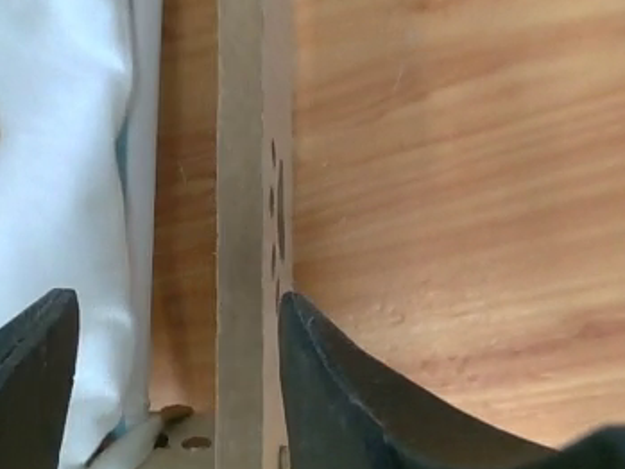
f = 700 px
i need the depth for pixel (129, 97)
A. 22.0 cm
B. 39.6 cm
Answer:
A.
What's farther from the viewpoint: pixel (455, 242) or pixel (42, 460)?
A. pixel (455, 242)
B. pixel (42, 460)
Answer:
A.
Need the farther of pixel (577, 8) and pixel (326, 414) from the camera.
A. pixel (326, 414)
B. pixel (577, 8)
Answer:
B.
What's the depth of pixel (115, 45) in this frame?
A. 12.7 cm
B. 53.3 cm
C. 33.1 cm
D. 20.5 cm
Answer:
D.
dist pixel (577, 8) to pixel (129, 97)?
A. 21.7 cm
B. 37.4 cm
Answer:
A.
Compute the depth of pixel (51, 147) in camera coordinates.
A. 18.9 cm
B. 13.2 cm
C. 39.0 cm
D. 27.1 cm
Answer:
A.
